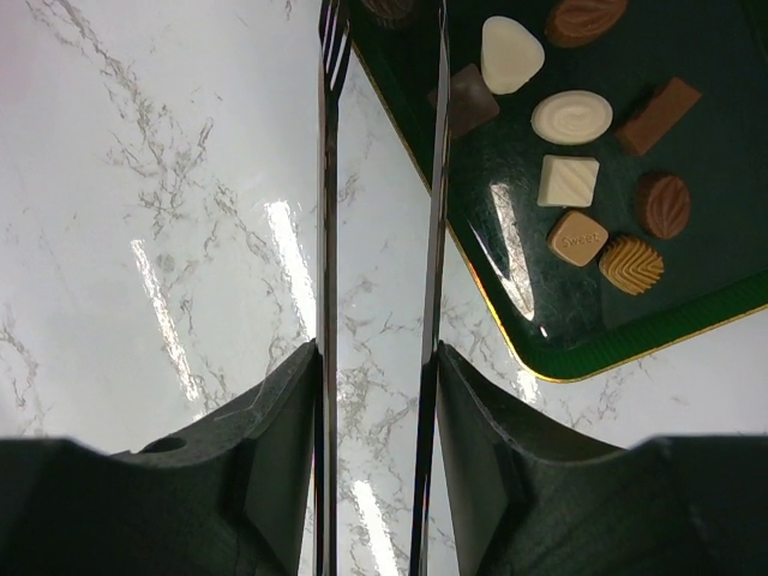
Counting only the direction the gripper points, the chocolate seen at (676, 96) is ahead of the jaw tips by 128 mm.
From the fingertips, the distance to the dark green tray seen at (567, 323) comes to 171 mm.
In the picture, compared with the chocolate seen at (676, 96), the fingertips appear lower.
